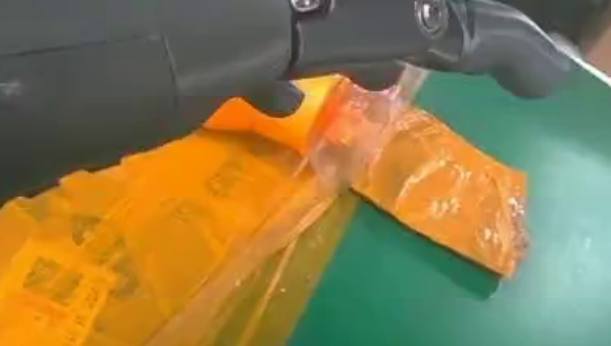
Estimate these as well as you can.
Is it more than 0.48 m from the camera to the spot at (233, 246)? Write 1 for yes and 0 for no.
0
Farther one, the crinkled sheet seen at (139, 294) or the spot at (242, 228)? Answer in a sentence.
For the crinkled sheet seen at (139, 294) versus the spot at (242, 228), the deeper object is the spot at (242, 228).
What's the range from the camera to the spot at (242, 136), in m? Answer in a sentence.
From where the picture was taken, the spot at (242, 136) is about 0.373 m away.
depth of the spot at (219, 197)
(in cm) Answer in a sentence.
Along the camera's viewing axis, the spot at (219, 197) is 33.0 cm out.
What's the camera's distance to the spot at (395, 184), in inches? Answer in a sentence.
The spot at (395, 184) appears at a camera distance of 15.8 in.
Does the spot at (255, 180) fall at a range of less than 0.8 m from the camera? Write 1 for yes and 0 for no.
1
